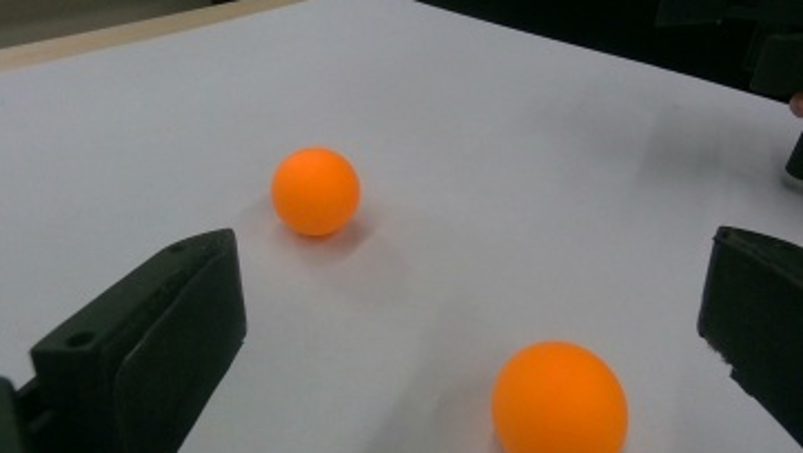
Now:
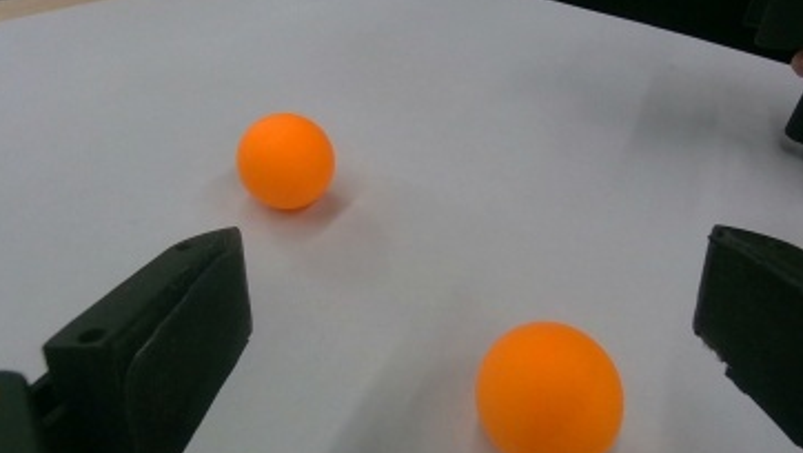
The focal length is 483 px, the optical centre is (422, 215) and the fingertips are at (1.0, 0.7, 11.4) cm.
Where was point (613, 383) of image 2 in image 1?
[618, 398]
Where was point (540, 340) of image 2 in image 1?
[550, 357]
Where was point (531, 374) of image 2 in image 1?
[542, 388]
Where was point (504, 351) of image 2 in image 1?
[517, 367]
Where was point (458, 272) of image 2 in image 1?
[472, 295]
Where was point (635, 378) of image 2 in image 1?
[641, 397]
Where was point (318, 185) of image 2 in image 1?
[344, 213]
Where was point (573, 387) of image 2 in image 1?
[581, 400]
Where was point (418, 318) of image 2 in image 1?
[434, 337]
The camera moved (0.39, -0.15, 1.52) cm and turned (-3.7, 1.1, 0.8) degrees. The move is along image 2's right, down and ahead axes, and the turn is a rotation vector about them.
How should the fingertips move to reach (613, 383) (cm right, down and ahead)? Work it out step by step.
In image 1: (618, 398)
Lens distortion: small
With the camera's turn undone = (618, 398) rotated by (3.7, -1.1, -0.8) degrees = (605, 359)
Parallax in y = 359 - 383 = -24 px
Pixels from centre = 359 - 215 = 144 px
Depth = (focal length * move down - pixels from centre * move ahead) / parallax = (483 * (-0.15) - 144 * 1.52) / (-24) = (-72.45 - 218.88) / (-24) = -291.33 / (-24) = 12.1 cm
Right of the camera = (x - centre x) * depth / focal length = (613 - 422) * 12.1 / 483 = 4.8 cm
Down from the camera = (y - centre y) * depth / focal length = (383 - 215) * 12.1 / 483 = 4.2 cm
From the fingertips = (right, down, depth) - fingertips = (4.8, 4.2, 12.1) - (1.0, 0.7, 11.4) = (3.8, 3.5, 0.7) cm
Between the fingers? no
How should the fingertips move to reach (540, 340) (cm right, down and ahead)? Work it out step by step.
In image 1: (550, 357)
Lens distortion: small
With the camera's turn undone = (550, 357) rotated by (3.7, -1.1, -0.8) degrees = (540, 321)
Parallax in y = 321 - 340 = -19 px
Pixels from centre = 321 - 215 = 106 px
Depth = (focal length * move down - pixels from centre * move ahead) / parallax = (483 * (-0.15) - 106 * 1.52) / (-19) = (-72.45 - 161.12) / (-19) = -233.57 / (-19) = 12.3 cm
Right of the camera = (x - centre x) * depth / focal length = (540 - 422) * 12.3 / 483 = 3.0 cm
Down from the camera = (y - centre y) * depth / focal length = (340 - 215) * 12.3 / 483 = 3.2 cm
From the fingertips = (right, down, depth) - fingertips = (3.0, 3.2, 12.3) - (1.0, 0.7, 11.4) = (2.0, 2.5, 0.9) cm
Between the fingers? no
